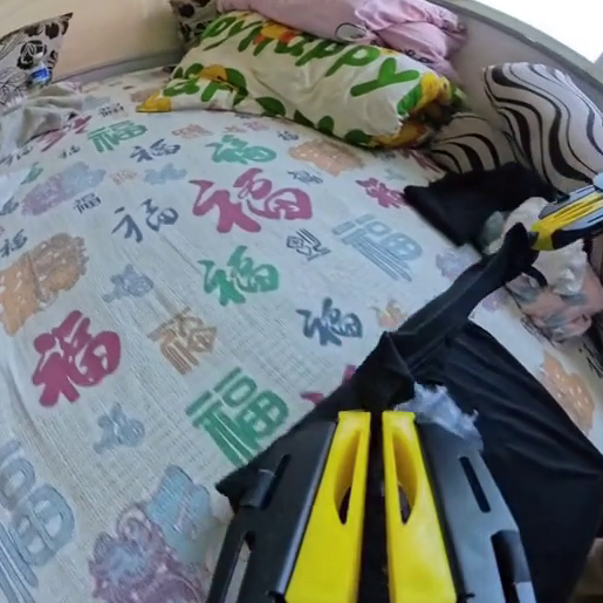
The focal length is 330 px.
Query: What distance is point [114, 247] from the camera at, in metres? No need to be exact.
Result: 0.50
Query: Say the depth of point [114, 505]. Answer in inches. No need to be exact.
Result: 11
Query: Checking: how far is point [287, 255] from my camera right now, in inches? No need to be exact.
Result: 21
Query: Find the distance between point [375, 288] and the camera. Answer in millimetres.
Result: 520
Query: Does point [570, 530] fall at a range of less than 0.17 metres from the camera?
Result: no
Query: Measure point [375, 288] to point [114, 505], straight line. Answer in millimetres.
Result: 456
